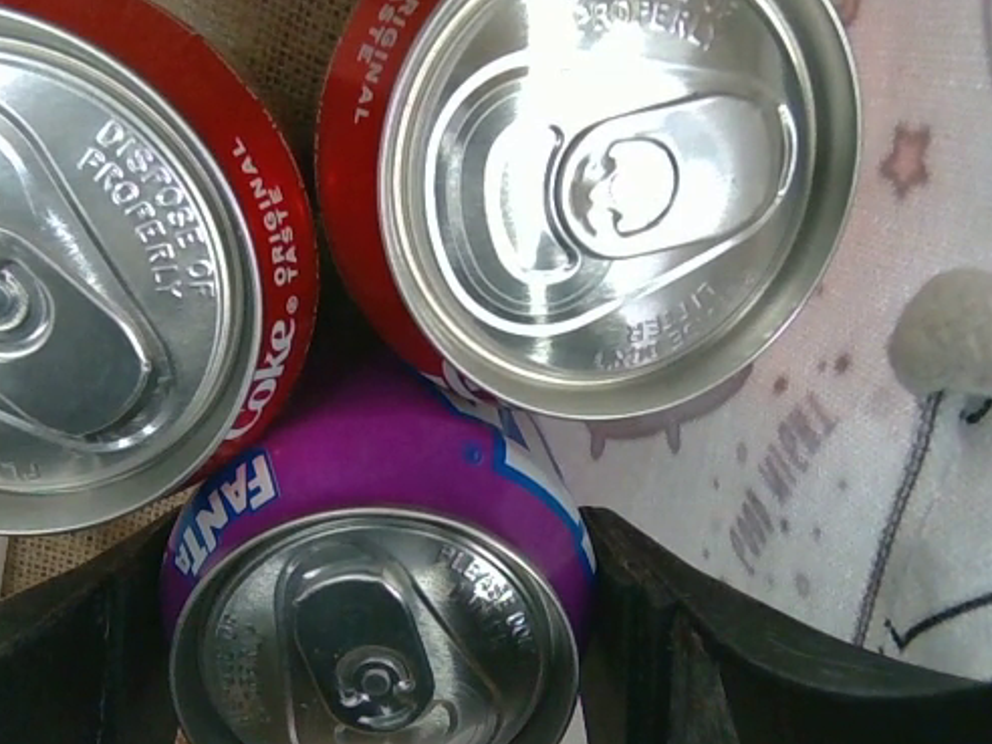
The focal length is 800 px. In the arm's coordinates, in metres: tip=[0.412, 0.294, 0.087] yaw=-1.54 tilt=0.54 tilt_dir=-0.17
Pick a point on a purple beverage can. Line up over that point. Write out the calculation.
Purple beverage can: at (378, 583)
Where the gripper would land: (391, 520)
Gap right in the image ≈ -0.006 m
Gap up in the image ≈ 0.017 m, after correcting for the viewing angle (in raw pixels, the point is below the landing spot)
Image right, in the arm's axes = (cos(yaw), sin(yaw)) = (cos(-1.54), sin(-1.54)) = (0.031, -1.000)
Image up, in the arm's axes = (-sin(yaw), cos(yaw)) = (1.000, 0.031)
Move = gap right × image right + gap up × image up = -0.006 × (0.031, -1.000) + 0.017 × (1.000, 0.031) = (0.017, 0.007) m
Goal = tip + move = (0.412, 0.294) + (0.017, 0.007) = (0.429, 0.301) m
Distance to move = √(0.017² + 0.007²) = 0.018 m
Lined up to begin with (within 0.02 m)? 0.018 < 0.02, so yes
